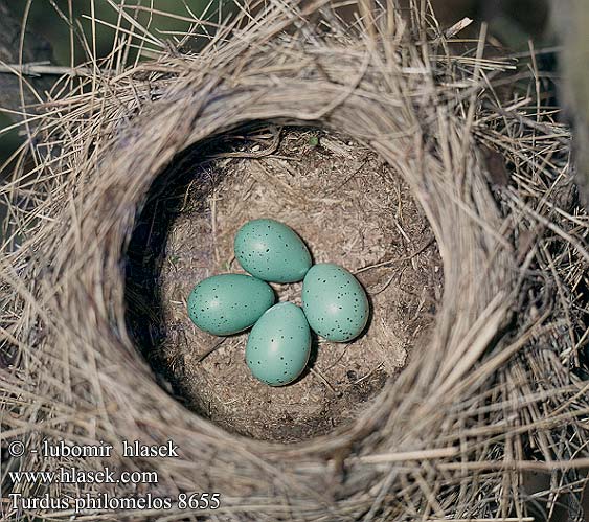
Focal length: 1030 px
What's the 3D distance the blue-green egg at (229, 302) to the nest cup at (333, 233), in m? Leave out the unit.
0.043
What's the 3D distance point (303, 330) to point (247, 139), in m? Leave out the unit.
0.059
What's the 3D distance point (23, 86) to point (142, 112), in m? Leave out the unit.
0.044
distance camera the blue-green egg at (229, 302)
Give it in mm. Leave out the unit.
304
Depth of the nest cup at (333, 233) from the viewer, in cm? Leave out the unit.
32.5
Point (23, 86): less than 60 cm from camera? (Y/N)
Y
